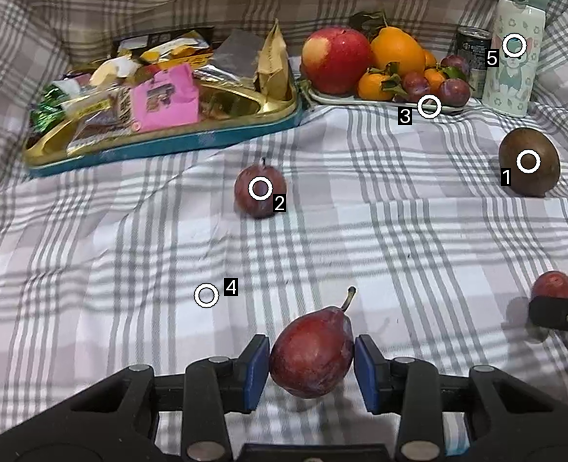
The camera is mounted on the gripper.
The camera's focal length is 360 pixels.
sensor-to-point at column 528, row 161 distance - 27 centimeters
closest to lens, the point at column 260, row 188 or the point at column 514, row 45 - the point at column 260, row 188
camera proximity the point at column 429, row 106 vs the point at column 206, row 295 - the point at column 206, row 295
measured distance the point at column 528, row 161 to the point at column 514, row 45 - 18 centimeters
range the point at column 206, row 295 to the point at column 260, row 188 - 8 centimeters
